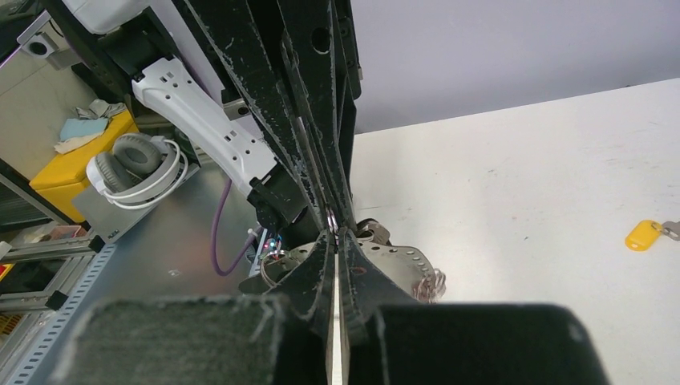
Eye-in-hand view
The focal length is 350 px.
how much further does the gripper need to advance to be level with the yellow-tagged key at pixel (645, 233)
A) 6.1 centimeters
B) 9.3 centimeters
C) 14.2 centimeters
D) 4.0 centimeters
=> C
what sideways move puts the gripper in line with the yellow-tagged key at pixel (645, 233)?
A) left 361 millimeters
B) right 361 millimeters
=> B
